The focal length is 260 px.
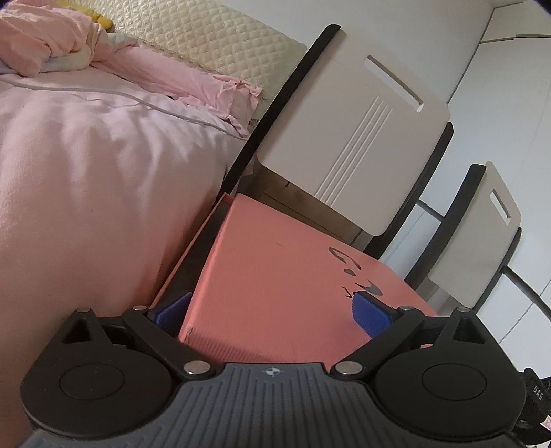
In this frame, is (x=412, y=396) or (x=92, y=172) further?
(x=92, y=172)

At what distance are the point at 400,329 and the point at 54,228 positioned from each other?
15.0cm

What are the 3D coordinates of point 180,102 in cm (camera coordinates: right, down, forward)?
(-27.5, -38.0, 65.6)

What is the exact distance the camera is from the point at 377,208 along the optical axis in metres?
0.465

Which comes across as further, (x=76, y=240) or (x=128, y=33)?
(x=128, y=33)

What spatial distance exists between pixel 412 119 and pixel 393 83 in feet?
0.262

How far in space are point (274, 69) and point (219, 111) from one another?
45.7cm

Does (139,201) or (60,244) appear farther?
(139,201)

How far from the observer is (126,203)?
0.503 ft

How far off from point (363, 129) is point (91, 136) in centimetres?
41.6

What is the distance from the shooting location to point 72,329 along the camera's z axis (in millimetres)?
67

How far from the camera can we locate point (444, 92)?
112.2cm

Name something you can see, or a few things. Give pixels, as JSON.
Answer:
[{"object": "large salmon-pink box", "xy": [276, 276]}]

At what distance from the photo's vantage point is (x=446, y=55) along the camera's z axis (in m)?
1.021

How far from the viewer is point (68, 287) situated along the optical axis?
0.085 meters

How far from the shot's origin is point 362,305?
127mm

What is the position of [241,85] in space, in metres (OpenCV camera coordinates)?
(-0.132, -0.600, 0.932)

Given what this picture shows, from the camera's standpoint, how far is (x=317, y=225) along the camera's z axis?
97.0 centimetres
